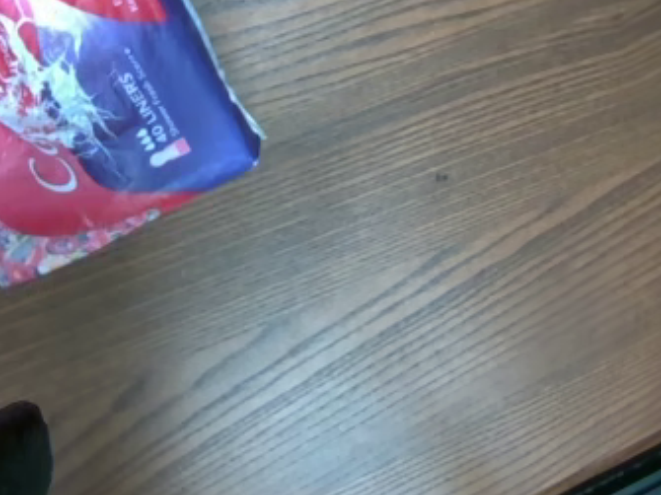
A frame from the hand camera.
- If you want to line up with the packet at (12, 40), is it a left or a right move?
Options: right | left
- left
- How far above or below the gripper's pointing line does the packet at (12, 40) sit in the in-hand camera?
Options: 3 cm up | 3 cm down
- 3 cm up
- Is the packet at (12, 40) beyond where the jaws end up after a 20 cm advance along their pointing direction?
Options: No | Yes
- No
